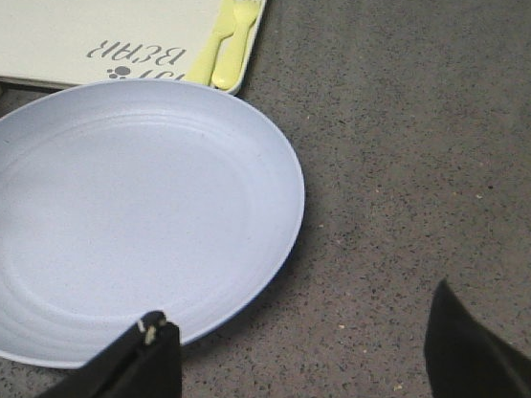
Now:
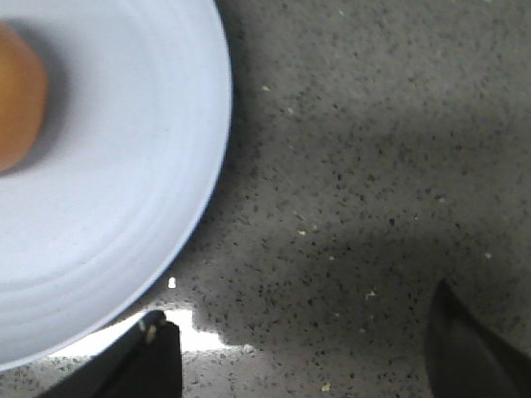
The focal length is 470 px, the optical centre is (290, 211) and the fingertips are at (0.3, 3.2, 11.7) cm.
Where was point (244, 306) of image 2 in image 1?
[286, 380]
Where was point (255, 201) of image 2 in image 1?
[306, 298]
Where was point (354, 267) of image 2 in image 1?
[384, 362]
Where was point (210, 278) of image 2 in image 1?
[260, 351]
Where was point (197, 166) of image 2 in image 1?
[269, 258]
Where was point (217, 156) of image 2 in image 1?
[286, 249]
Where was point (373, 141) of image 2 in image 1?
[400, 270]
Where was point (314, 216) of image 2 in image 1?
[352, 316]
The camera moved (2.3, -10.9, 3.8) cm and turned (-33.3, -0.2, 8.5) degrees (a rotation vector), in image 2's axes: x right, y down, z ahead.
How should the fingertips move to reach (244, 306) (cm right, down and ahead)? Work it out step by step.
In image 1: (286, 380)
Lens distortion: small
Without the rotation = (286, 380) rotated by (33.3, 0.2, -8.5) degrees = (292, 98)
Parallax in y = 98 - 306 = -208 px
Pixels from centre = 98 - 211 = -113 px
Depth = (focal length * move down - pixels from centre * move ahead) / parallax = (470 * (-10.9) - (-113) * 3.8) / (-208) = (-5123 - (-429.4)) / (-208) = -4693.6 / (-208) = 22.6 cm
Right of the camera = (x - centre x) * depth / focal length = (244 - 290) * 22.6 / 470 = -2.2 cm
Down from the camera = (y - centre y) * depth / focal length = (306 - 211) * 22.6 / 470 = 4.6 cm
From the fingertips = (right, down, depth) - fingertips = (-2.2, 4.6, 22.6) - (0.3, 3.2, 11.7) = (-2.5, 1.4, 10.9) cm
Between the fingers? no
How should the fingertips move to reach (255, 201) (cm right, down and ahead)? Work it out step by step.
In image 1: (306, 298)
Lens distortion: small
Without the rotation = (306, 298) rotated by (33.3, 0.2, -8.5) degrees = (301, 11)
Parallax in y = 11 - 201 = -190 px
Pixels from centre = 11 - 211 = -200 px
Depth = (focal length * move down - pixels from centre * move ahead) / parallax = (470 * (-10.9) - (-200) * 3.8) / (-190) = (-5123 - (-760)) / (-190) = -4363 / (-190) = 23.0 cm
Right of the camera = (x - centre x) * depth / focal length = (255 - 290) * 23.0 / 470 = -1.7 cm
Down from the camera = (y - centre y) * depth / focal length = (201 - 211) * 23.0 / 470 = -0.5 cm
From the fingertips = (right, down, depth) - fingertips = (-1.7, -0.5, 23.0) - (0.3, 3.2, 11.7) = (-2.0, -3.7, 11.3) cm
Between the fingers? no
